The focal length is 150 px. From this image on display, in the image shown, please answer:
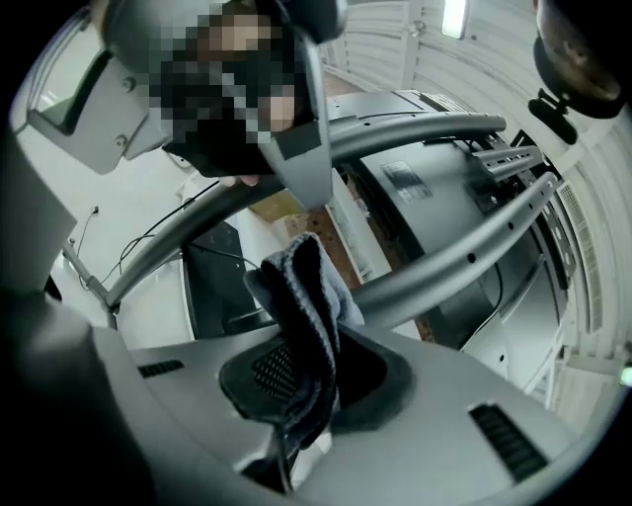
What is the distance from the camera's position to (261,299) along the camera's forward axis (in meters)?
0.087

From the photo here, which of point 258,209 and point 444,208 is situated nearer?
point 444,208

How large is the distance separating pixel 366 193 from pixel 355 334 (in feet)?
0.896

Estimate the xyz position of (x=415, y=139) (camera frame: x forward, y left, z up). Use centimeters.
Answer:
(18.4, -15.5, 17.9)

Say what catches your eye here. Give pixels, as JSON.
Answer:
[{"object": "slanted grey tube", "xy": [450, 261]}]

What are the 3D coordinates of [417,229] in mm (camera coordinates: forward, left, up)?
(202, -148, 32)

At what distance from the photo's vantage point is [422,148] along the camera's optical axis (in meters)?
0.260

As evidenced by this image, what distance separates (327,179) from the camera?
0.308 ft

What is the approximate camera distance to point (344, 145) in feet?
0.590

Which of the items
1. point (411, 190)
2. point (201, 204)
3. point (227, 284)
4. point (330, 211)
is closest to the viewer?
point (201, 204)

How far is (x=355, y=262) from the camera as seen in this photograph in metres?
1.040

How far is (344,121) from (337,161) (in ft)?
0.881

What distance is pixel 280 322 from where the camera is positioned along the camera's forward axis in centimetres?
8.2

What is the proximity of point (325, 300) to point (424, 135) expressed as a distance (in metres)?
0.294

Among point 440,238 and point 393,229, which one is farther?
point 393,229

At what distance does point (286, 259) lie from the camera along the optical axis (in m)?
0.077

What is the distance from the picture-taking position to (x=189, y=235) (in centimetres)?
21.3

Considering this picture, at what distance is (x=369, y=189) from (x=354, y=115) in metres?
0.272
